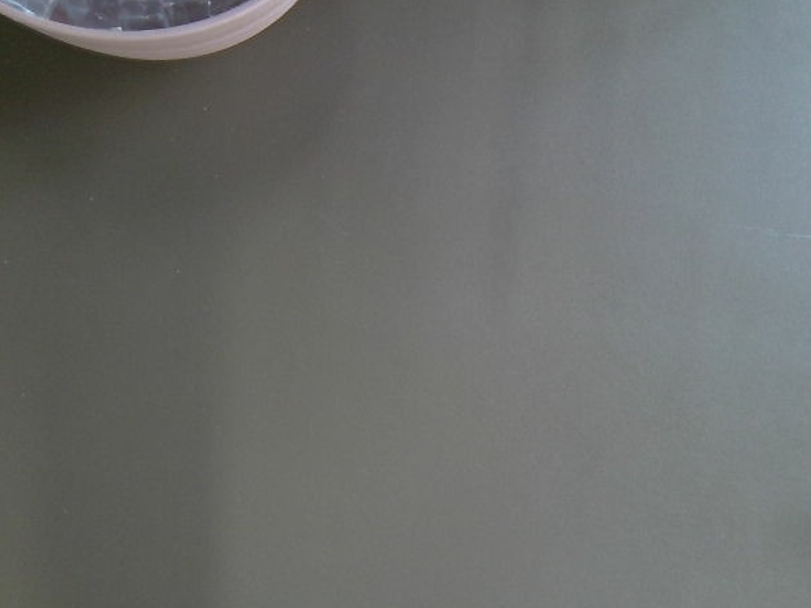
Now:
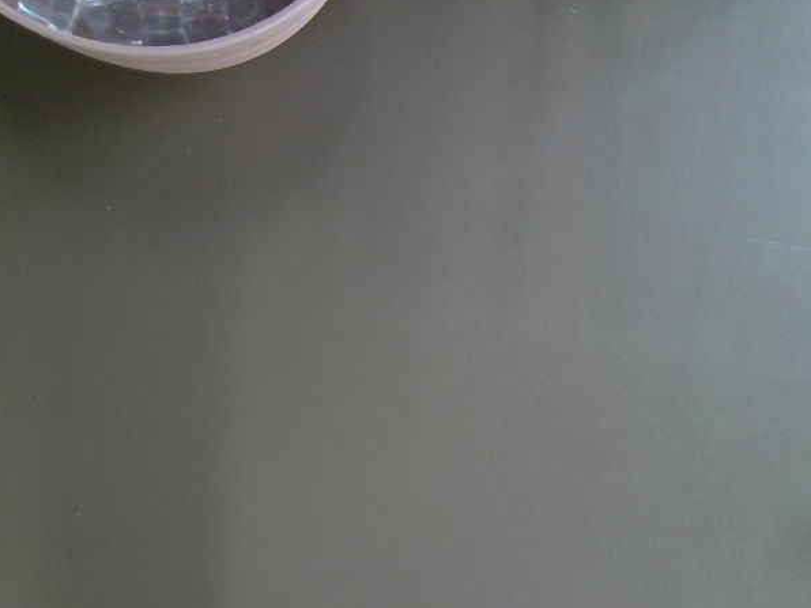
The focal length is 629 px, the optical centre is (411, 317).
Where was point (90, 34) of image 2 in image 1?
[68, 20]
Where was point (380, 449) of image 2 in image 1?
[371, 443]
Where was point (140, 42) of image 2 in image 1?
[120, 28]
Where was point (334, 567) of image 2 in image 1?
[325, 563]
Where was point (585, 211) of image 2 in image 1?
[579, 199]
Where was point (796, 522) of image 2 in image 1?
[794, 514]
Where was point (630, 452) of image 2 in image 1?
[626, 444]
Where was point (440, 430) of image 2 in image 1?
[432, 423]
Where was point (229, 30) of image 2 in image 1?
[210, 14]
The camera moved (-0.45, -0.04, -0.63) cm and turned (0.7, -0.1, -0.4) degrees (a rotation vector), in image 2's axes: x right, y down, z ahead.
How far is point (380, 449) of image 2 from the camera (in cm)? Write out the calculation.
Same point in image 1: (371, 443)
Lens distortion: small
With the camera's turn undone = (371, 443) rotated by (-0.7, 0.1, 0.4) degrees = (371, 451)
Disparity in x = 371 - 380 = -9 px, too small to triangulate
Estimated depth ~ 35.2 cm
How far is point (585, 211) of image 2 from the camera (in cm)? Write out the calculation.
Same point in image 1: (579, 199)
Lens distortion: small
With the camera's turn undone = (579, 199) rotated by (-0.7, 0.1, 0.4) degrees = (581, 208)
Disparity in x = 581 - 585 = -4 px, too small to triangulate
Estimated depth ~ 36.5 cm
